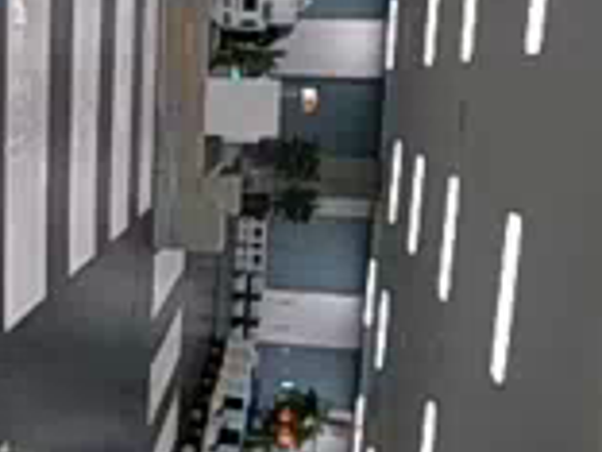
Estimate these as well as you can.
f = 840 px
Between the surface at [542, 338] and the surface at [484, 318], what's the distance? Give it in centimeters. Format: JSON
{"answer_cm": 151.6}
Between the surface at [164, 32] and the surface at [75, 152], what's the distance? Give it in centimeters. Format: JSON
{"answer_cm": 275.8}
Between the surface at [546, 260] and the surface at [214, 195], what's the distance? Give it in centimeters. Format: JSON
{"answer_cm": 341.2}
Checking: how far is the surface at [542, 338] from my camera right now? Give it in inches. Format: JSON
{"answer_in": 226.7}
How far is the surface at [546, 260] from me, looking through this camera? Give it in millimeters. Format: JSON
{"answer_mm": 5821}
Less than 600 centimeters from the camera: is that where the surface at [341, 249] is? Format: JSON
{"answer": false}
